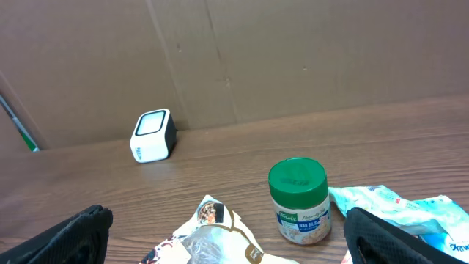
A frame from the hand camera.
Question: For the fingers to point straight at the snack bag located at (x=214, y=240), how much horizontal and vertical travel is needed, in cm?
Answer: left by 2.2, then down by 16.5

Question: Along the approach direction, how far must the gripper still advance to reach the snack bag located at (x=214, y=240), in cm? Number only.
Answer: 13.0

